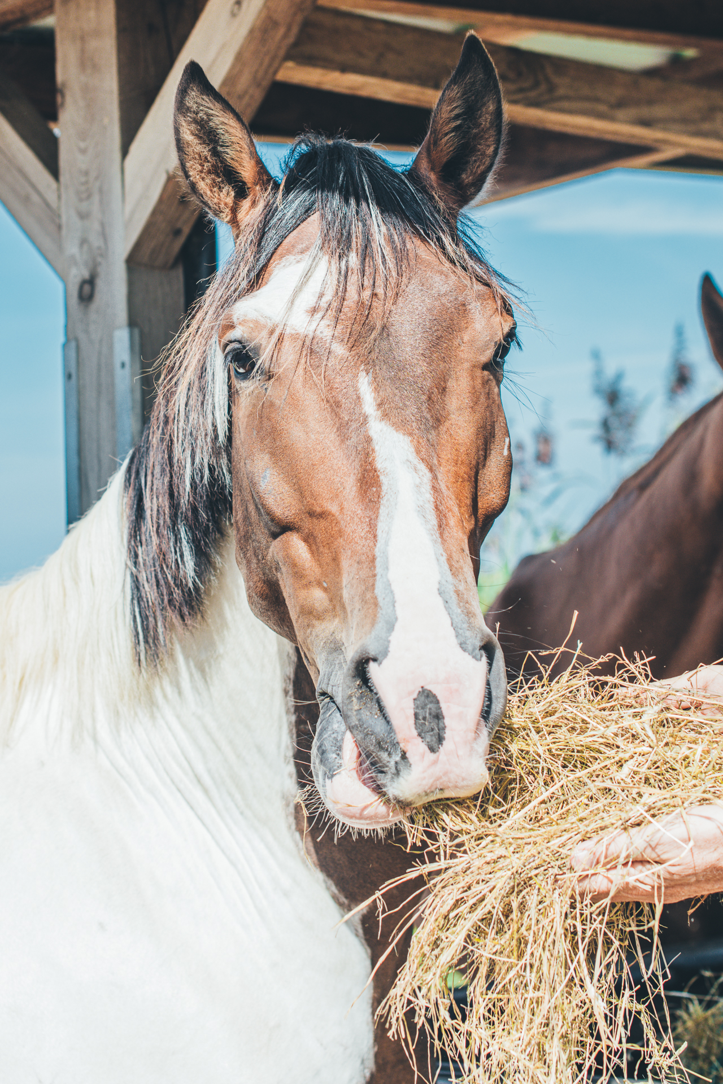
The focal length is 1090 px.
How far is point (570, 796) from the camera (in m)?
0.84
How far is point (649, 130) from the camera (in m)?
1.78
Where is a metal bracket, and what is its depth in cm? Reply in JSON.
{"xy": [72, 431], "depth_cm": 147.5}
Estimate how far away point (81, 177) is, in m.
1.44
